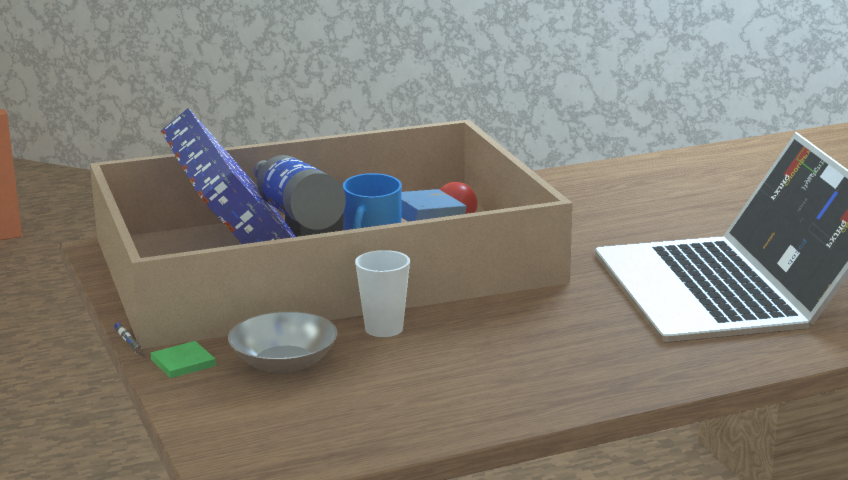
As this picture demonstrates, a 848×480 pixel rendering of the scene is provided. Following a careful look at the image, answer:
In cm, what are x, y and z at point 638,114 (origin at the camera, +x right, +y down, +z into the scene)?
(62.3, -36.5, 435.4)

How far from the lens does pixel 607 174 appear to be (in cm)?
250.6

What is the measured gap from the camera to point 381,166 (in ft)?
7.754

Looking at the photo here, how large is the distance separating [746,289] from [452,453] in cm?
57.6

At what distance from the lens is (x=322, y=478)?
1.619 meters

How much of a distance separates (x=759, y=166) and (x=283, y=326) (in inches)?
39.19

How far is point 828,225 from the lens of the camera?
200.2 centimetres

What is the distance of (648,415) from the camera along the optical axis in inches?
68.91

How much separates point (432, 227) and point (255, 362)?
1.058ft

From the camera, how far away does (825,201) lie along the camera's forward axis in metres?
2.033

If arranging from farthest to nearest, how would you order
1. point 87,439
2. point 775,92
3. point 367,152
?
point 775,92
point 87,439
point 367,152

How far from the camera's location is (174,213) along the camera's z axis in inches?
89.67

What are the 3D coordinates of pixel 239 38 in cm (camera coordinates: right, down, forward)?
(-59.5, -64.9, 482.8)

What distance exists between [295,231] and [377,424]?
0.574 metres

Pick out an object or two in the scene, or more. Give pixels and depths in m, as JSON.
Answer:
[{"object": "tile", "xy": [183, 359], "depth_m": 1.864}, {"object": "bottle", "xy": [300, 191], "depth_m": 1.980}]

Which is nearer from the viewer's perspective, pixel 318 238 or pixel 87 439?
pixel 318 238

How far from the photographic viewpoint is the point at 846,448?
3.268m
